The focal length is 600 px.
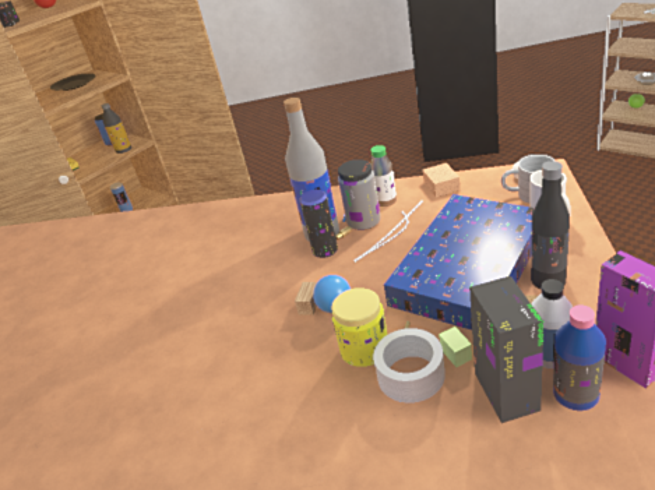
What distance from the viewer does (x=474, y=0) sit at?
2.639 metres

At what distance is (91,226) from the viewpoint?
4.827 feet

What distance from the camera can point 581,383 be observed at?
0.777 meters

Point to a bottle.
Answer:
(549, 229)

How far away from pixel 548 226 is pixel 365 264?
0.367m

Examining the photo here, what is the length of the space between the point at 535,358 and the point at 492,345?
5.8 centimetres

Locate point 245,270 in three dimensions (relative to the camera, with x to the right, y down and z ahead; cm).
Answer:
(-16.4, 5.0, 121.7)

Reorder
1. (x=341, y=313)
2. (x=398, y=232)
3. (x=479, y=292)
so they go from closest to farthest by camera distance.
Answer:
(x=479, y=292), (x=341, y=313), (x=398, y=232)

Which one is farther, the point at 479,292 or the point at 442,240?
the point at 442,240

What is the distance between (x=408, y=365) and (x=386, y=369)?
0.074m

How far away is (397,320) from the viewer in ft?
3.346

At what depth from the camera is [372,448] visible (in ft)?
2.725

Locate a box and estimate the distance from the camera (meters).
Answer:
(507, 348), 0.736 meters

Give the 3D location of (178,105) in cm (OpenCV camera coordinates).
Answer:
(-58.6, -55.1, 238.1)

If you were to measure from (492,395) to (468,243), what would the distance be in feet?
1.055

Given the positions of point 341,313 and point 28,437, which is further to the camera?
point 28,437

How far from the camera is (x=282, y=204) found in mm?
1396

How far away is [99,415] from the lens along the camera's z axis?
0.979 m

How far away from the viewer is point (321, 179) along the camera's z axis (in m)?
1.168
